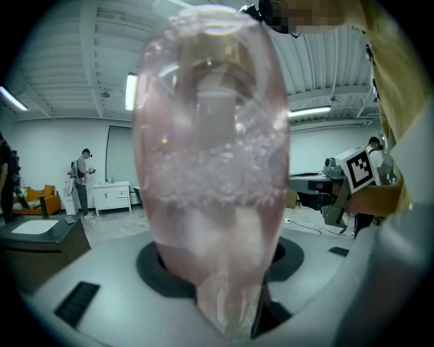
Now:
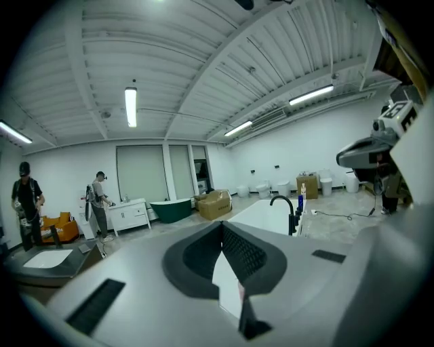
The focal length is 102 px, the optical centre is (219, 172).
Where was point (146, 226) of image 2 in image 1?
[127, 209]
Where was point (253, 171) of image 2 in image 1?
hidden
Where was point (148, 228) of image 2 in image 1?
[128, 211]
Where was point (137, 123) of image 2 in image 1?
[134, 107]
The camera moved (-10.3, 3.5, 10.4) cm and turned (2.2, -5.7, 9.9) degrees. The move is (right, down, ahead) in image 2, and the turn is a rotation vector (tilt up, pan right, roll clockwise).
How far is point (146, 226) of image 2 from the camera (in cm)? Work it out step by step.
Match in image 1: (127, 209)
Lens distortion: too large to triangulate
Depth by eye: about 244.5 cm
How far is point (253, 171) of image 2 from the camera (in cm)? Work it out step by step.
Match in image 1: hidden, so can't triangulate
Depth by eye: about 453.0 cm
